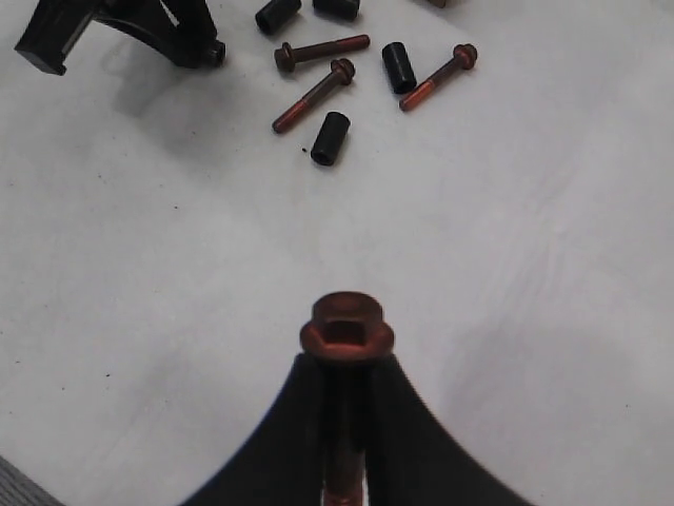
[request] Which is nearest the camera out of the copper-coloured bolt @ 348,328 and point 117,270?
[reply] copper-coloured bolt @ 348,328
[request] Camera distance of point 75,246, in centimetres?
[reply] 32.5
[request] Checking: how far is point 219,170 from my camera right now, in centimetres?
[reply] 35.7
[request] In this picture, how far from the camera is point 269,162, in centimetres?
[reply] 36.4
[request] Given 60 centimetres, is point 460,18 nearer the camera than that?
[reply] Yes
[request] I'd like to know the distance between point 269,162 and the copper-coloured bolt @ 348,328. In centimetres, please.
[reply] 27.7
